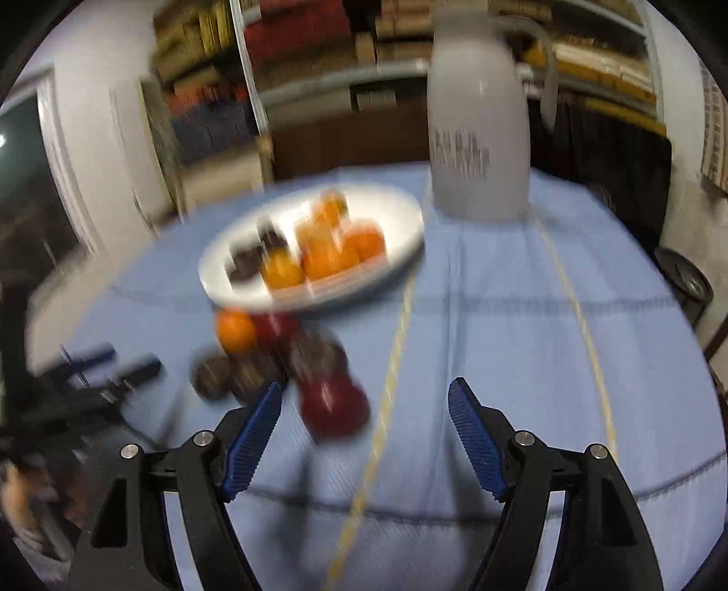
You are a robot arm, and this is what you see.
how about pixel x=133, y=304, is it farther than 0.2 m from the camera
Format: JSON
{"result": true}
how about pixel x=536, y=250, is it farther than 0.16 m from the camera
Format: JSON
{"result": true}
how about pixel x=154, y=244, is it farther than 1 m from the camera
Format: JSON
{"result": false}
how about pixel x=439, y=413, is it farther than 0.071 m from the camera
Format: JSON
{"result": true}
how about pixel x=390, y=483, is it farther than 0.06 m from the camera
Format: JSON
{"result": true}
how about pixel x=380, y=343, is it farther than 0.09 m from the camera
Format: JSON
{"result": true}
